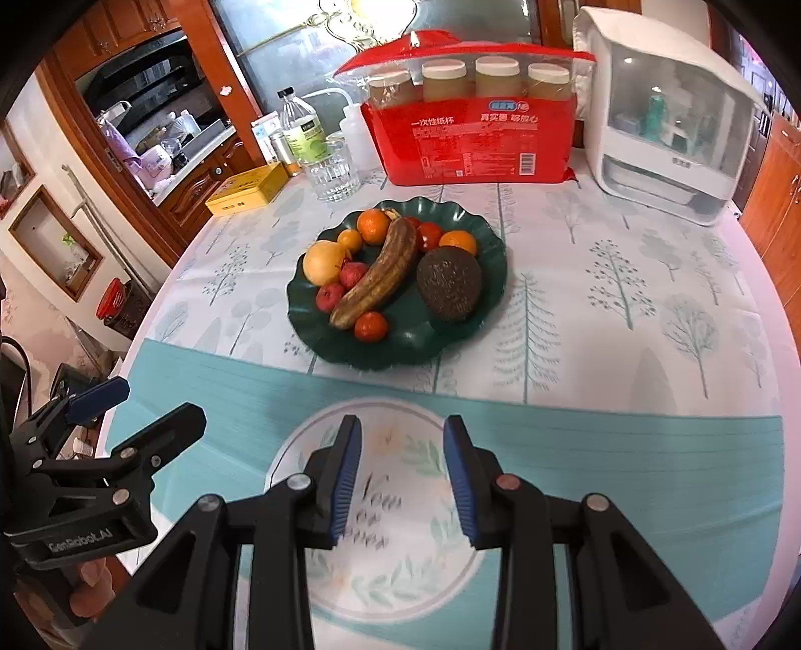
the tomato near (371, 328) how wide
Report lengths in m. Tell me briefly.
Close to 0.032 m.
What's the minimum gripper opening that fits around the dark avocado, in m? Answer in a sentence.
It measures about 0.057 m.
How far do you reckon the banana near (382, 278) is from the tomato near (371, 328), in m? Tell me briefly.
Estimated: 0.051 m.
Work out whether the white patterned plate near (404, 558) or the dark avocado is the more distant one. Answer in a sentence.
The dark avocado is farther.
